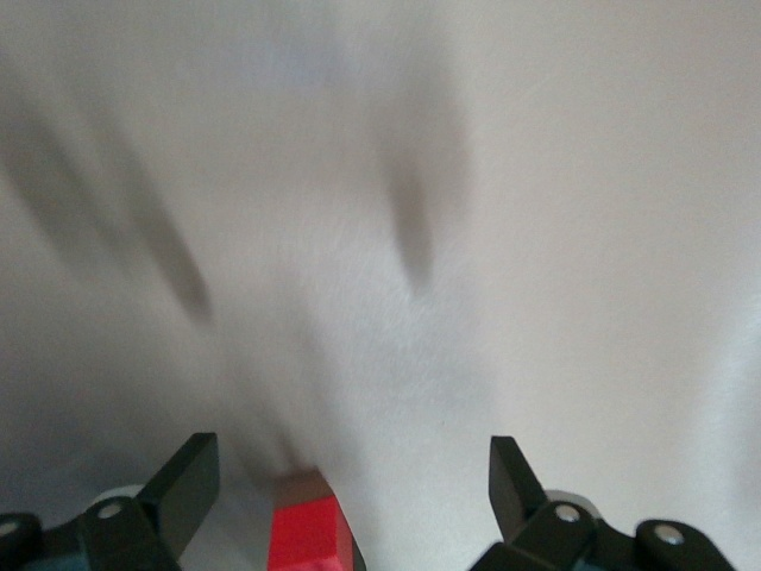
(1) For the fingers to point straight at the red cube at pixel <308, 535>, how much horizontal and vertical travel is needed (centimeters)?
Solution: 2.6 cm to the left, 5.9 cm down
(2) Ignoring left-right and up-down, how far ahead of the fingers along the gripper's pointing direction is the red cube at pixel <308, 535> (centimeters)?
Solution: around 4.9 cm
